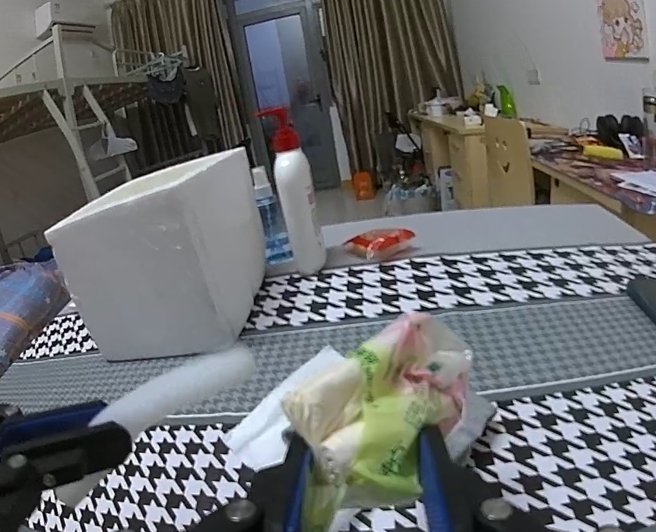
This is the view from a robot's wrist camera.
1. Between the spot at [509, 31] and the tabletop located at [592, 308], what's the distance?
The distance is about 251.9cm.
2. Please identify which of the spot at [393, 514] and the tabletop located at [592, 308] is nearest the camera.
The spot at [393, 514] is closest.
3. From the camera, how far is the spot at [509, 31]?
I'd say 204.3cm.
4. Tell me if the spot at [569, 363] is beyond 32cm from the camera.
No
